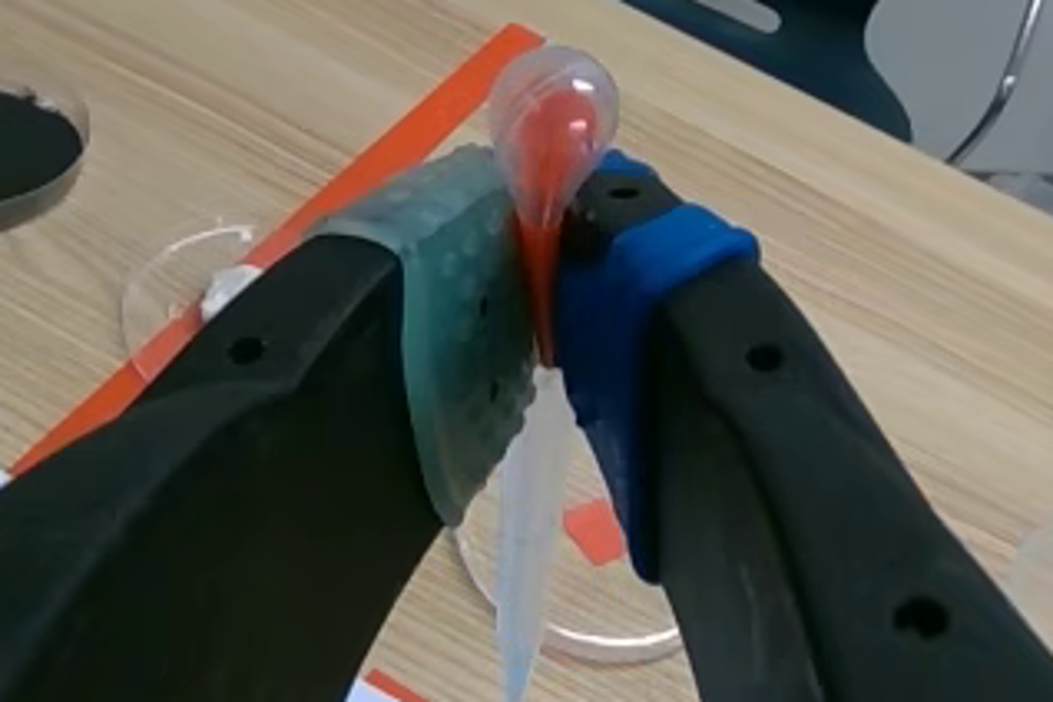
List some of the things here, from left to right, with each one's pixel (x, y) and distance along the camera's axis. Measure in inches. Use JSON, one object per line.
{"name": "clear petri dish", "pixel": [167, 286], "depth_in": 16.7}
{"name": "clear petri dish", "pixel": [597, 610], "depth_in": 15.1}

